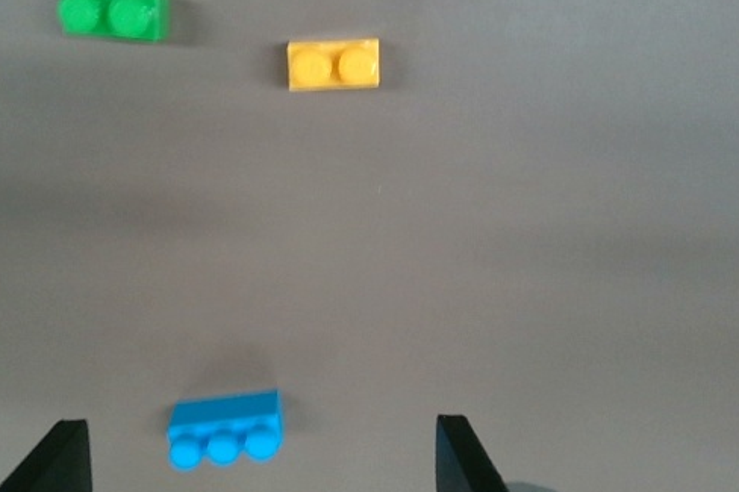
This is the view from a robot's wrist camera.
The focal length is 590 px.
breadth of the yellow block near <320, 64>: 3.2 cm.
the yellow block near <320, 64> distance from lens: 39.9 cm.
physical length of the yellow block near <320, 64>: 6.0 cm.
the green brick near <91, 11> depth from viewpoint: 38.2 cm.
